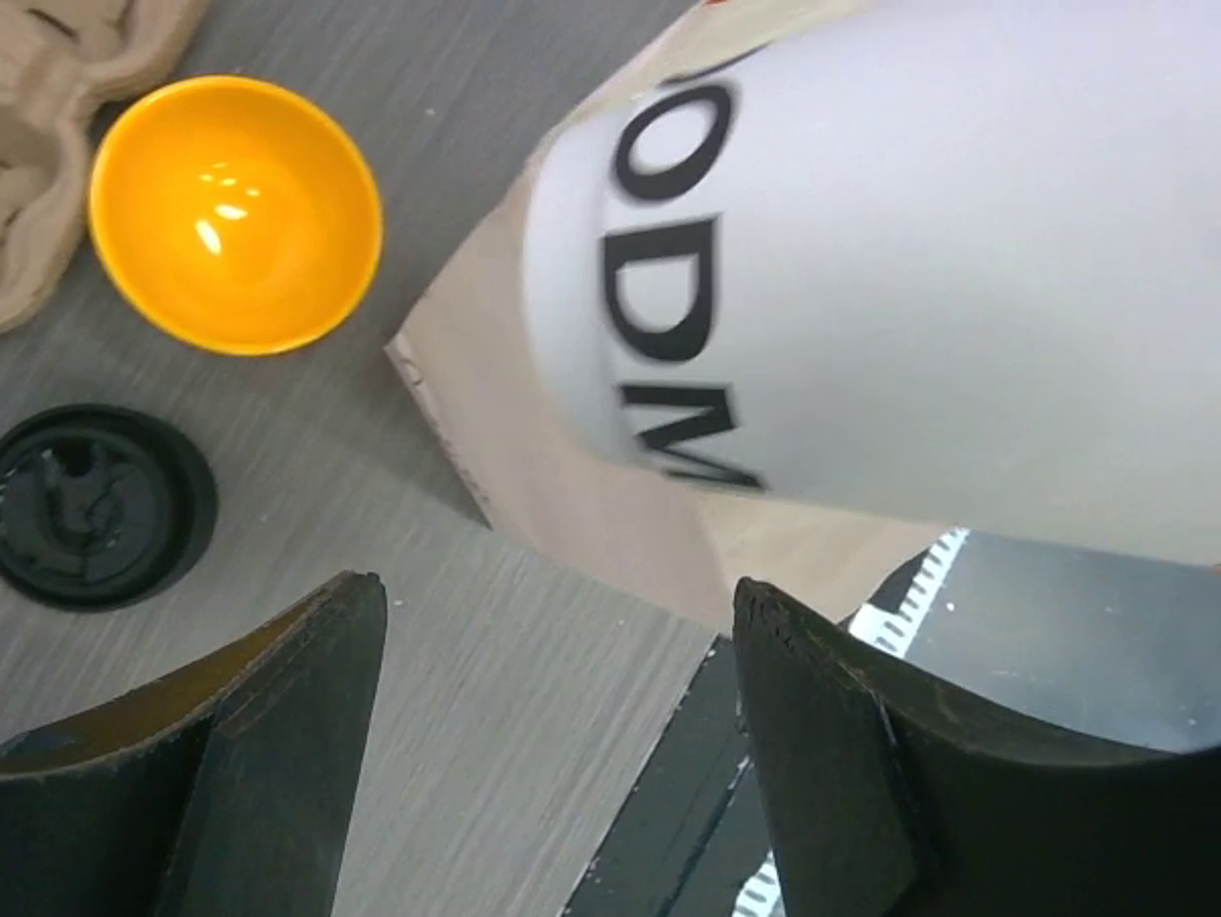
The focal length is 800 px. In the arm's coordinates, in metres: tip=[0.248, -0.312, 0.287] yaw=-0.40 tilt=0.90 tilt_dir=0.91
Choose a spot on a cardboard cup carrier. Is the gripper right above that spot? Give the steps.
Cardboard cup carrier: at (19, 72)
Where the gripper would land: (397, 517)
Offset right in the image ≈ -0.146 m
Offset up in the image ≈ 0.174 m
Image right, in the arm's axes = (cos(yaw), sin(yaw)) = (cos(-0.40), sin(-0.40)) = (0.921, -0.389)
Image up, in the arm's axes = (-sin(yaw), cos(yaw)) = (0.389, 0.921)
Move = offset right × image right + offset up × image up = -0.146 × (0.921, -0.389) + 0.174 × (0.389, 0.921) = (-0.067, 0.217) m
Goal = tip + move = (0.248, -0.312) + (-0.067, 0.217) = (0.181, -0.095) m
Length of the move = √((-0.067)² + 0.217²) = 0.227 m
Lined up (within 0.02 m)? 0.227 ≥ 0.02, so no
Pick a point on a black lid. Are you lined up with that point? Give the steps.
Black lid: at (96, 506)
Where the gripper would land: (397, 517)
Offset right in the image ≈ -0.128 m
Offset up in the image ≈ 0.009 m
Image right, in the arm's axes = (cos(yaw), sin(yaw)) = (cos(-0.40), sin(-0.40)) = (0.921, -0.389)
Image up, in the arm's axes = (-sin(yaw), cos(yaw)) = (0.389, 0.921)
Move = offset right × image right + offset up × image up = -0.128 × (0.921, -0.389) + 0.009 × (0.389, 0.921) = (-0.114, 0.058) m
Goal = tip + move = (0.248, -0.312) + (-0.114, 0.058) = (0.134, -0.254) m
Length of the move = √((-0.114)² + 0.058²) = 0.128 m
Lined up (within 0.02 m)? 0.128 ≥ 0.02, so no
